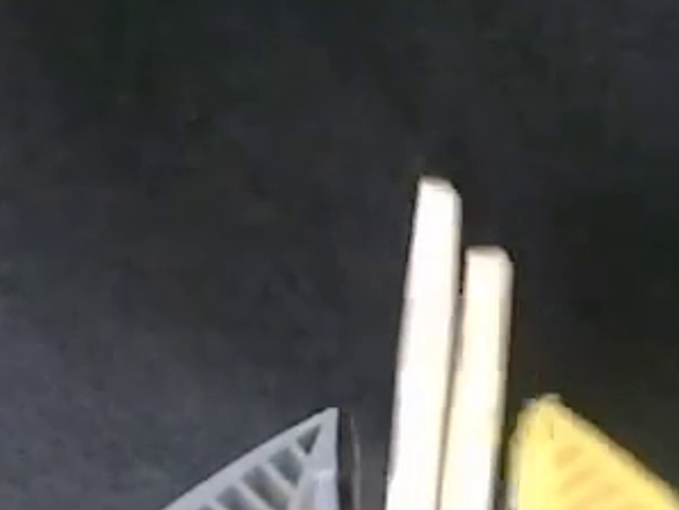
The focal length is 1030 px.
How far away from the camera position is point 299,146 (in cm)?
12.7

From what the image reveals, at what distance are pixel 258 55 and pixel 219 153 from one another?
1.3 cm

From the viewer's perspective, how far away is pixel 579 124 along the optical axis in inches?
4.75

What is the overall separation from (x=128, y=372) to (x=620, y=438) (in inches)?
2.54

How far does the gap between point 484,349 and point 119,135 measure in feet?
0.172

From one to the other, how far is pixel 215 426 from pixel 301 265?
26 millimetres

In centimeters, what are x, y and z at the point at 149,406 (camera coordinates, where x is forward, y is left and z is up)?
(13.9, 2.5, -2.0)

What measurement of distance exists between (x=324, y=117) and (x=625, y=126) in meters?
0.036

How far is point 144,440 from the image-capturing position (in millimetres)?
140

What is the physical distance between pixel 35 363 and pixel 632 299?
0.256ft

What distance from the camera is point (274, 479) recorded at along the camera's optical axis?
0.113 metres

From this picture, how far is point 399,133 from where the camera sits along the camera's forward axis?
124mm

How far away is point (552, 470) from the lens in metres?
0.112

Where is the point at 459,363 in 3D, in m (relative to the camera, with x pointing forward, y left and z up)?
(0.130, -0.015, -0.014)

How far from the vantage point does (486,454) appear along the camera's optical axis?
0.131m

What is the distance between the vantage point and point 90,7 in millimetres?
126

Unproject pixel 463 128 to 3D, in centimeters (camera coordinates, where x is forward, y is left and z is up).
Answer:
(12.3, -1.5, 1.5)

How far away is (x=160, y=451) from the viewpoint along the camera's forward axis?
14.0cm
